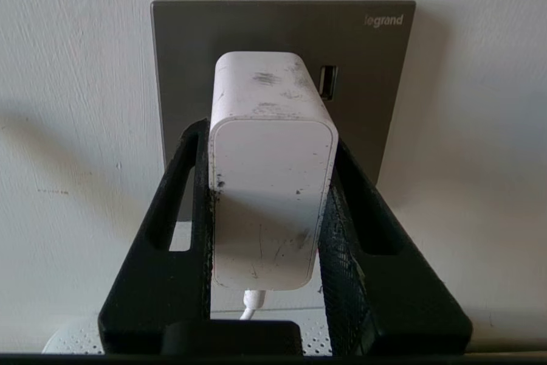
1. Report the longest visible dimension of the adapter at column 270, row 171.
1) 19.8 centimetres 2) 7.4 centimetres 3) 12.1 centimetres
2)
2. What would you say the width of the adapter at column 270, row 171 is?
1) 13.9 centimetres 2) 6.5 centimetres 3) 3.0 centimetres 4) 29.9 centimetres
3)
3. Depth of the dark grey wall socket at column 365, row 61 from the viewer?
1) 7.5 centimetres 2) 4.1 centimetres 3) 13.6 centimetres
3)
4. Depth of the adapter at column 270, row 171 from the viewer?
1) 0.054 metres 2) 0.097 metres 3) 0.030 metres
2)
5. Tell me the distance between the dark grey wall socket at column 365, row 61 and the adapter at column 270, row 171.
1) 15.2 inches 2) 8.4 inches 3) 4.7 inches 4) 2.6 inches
4)
